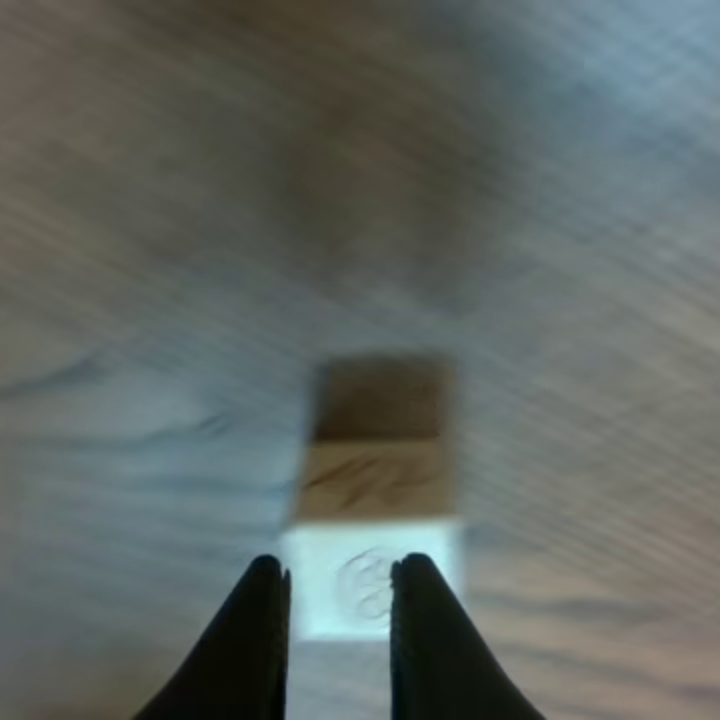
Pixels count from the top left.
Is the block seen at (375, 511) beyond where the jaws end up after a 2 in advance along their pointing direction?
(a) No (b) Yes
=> a
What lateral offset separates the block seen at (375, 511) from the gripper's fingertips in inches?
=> 0.4 in to the right
